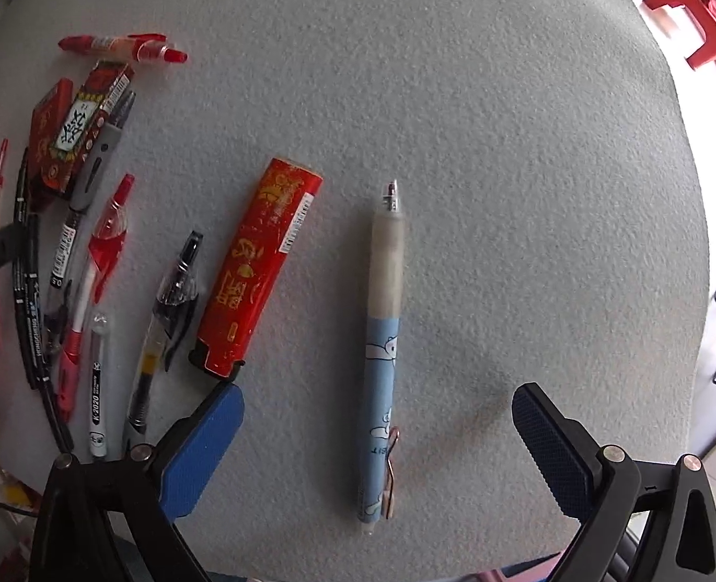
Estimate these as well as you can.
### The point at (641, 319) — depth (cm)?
~9.4cm

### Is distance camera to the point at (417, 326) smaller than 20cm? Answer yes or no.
yes

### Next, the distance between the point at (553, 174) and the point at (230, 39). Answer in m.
~0.136m

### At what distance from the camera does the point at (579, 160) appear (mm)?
~92mm

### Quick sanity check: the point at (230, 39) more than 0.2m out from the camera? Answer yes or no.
no

